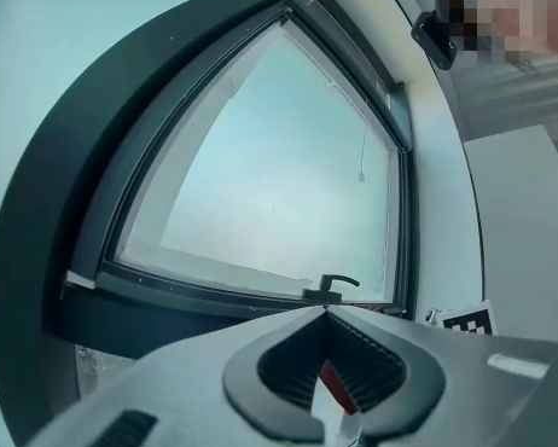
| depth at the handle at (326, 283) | 15.8 inches. |
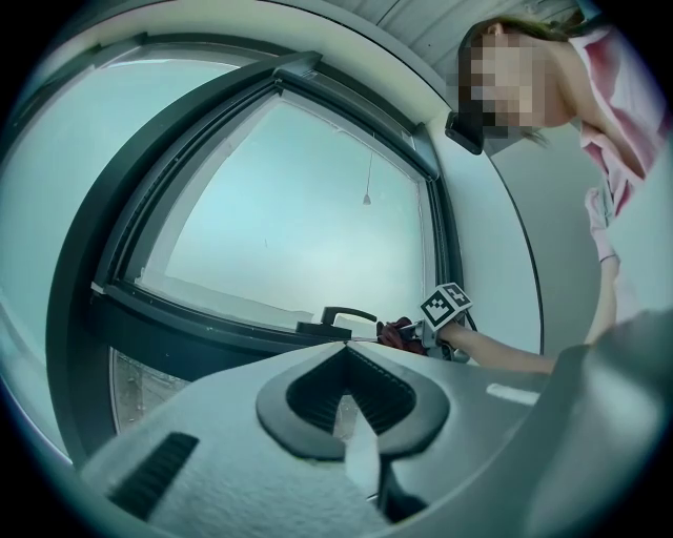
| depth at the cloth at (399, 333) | 13.7 inches. |
